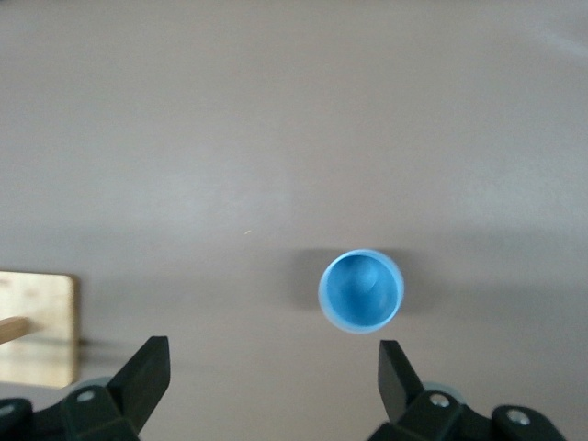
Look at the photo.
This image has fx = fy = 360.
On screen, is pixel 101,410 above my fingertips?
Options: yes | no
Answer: no
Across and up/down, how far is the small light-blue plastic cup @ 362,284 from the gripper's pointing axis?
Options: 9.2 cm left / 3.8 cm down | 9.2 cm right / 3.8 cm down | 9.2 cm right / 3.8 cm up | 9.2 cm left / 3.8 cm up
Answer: 9.2 cm right / 3.8 cm down
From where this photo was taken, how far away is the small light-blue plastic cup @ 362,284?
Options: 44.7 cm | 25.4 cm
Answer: 44.7 cm
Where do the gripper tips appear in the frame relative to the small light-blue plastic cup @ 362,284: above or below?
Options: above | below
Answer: below
